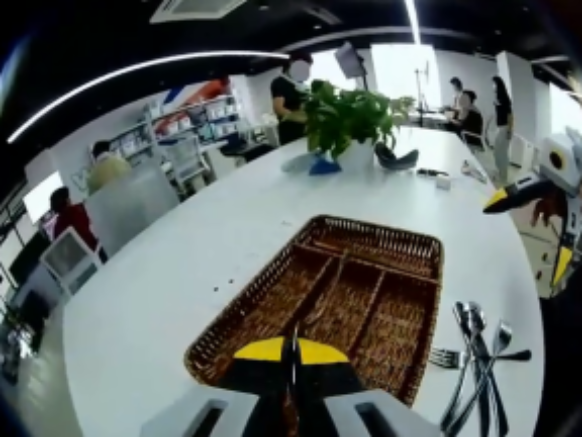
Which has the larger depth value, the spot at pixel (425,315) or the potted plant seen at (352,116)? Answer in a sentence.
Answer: I'd go with the potted plant seen at (352,116).
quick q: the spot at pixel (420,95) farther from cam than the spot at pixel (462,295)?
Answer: Yes
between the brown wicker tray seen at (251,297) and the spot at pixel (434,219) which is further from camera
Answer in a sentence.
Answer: That would be the spot at pixel (434,219).
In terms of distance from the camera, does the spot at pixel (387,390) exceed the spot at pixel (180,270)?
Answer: No
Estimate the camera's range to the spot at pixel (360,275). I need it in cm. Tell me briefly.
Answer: Looks like 30.2 centimeters.
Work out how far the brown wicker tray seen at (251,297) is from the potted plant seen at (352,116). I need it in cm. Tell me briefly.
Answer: Roughly 55.6 centimeters in a straight line.
